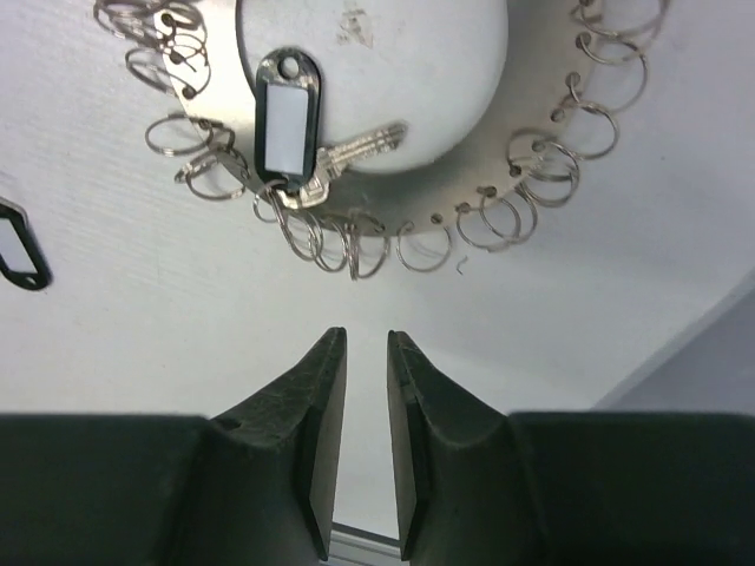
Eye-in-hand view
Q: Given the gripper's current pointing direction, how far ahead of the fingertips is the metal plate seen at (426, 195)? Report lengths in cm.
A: Estimated 5.5 centimetres.
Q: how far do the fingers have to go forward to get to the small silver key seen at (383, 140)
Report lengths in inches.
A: It's 2.5 inches.
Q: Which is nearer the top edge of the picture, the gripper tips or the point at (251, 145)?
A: The point at (251, 145) is closer to the top edge than the gripper tips.
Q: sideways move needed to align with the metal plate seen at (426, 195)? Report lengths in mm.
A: Best guess: 22 millimetres to the right.
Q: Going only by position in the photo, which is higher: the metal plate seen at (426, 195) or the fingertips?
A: The metal plate seen at (426, 195) is higher in the photo.
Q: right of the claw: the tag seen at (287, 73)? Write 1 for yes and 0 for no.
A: 0
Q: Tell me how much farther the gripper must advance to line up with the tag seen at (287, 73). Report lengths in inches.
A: Estimated 2.8 inches.
